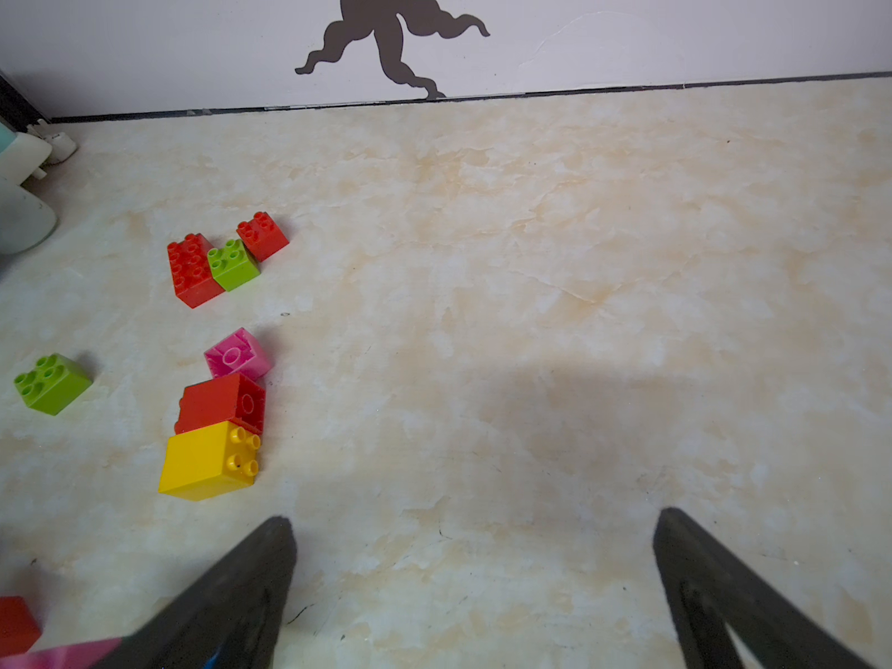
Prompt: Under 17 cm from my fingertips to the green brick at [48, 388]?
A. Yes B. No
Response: B

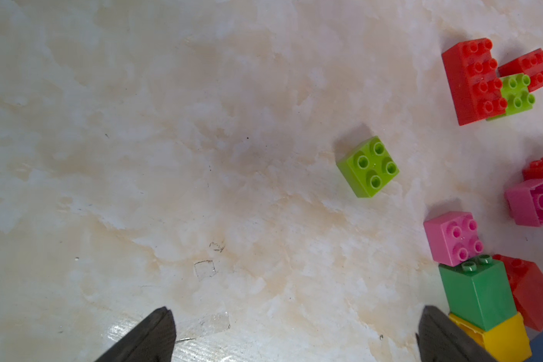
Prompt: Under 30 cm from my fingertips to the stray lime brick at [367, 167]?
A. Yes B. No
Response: A

